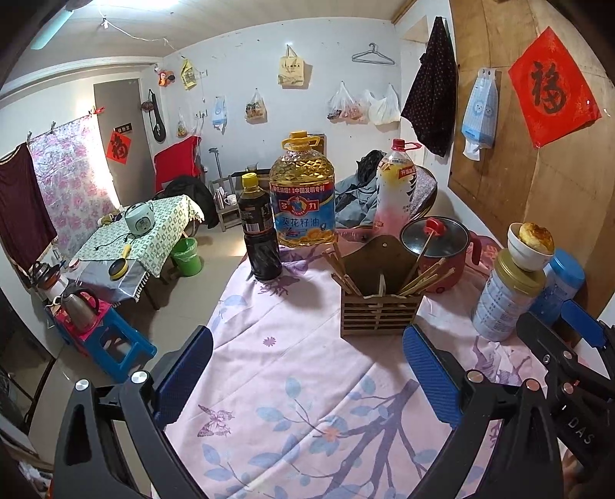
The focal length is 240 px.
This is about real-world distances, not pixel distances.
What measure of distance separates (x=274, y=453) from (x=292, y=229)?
510 mm

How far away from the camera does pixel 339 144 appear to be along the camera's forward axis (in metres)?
2.31

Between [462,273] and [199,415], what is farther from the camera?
[462,273]

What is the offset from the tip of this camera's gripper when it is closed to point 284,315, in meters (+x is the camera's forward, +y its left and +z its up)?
(0.384, 0.054, -0.086)

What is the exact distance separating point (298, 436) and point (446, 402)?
33.5 cm

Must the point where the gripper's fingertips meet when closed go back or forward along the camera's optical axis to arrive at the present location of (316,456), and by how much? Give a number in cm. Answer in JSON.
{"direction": "forward", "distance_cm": 14.3}

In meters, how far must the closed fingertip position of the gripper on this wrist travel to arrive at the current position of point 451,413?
0.09

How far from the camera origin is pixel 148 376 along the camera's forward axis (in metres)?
0.07

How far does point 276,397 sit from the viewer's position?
1.187ft

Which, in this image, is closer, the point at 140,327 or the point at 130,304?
the point at 140,327

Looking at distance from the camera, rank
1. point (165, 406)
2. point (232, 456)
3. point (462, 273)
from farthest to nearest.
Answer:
1. point (462, 273)
2. point (232, 456)
3. point (165, 406)

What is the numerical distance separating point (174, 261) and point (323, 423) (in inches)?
74.89

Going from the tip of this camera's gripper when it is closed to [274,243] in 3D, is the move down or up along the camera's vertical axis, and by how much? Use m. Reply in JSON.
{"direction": "up", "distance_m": 0.079}

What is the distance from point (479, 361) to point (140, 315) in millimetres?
2018

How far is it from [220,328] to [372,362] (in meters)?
0.32

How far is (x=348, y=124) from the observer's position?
2148 mm

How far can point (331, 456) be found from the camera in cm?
27.3

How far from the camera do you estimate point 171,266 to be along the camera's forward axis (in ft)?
6.11

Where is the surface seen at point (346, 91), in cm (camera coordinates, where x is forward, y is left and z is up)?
(190.5, -37.3, 170.0)

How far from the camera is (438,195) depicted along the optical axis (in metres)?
1.31

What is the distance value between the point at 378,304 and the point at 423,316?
16.2 cm

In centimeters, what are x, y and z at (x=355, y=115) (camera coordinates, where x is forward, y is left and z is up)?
(203.3, -47.4, 147.4)

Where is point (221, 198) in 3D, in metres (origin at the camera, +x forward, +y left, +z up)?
(2.250, 0.893, 0.648)

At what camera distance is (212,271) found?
6.111ft

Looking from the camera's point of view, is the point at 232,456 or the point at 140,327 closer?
the point at 232,456

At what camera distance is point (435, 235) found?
0.47m

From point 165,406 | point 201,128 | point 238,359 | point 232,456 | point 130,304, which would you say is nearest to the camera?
point 165,406
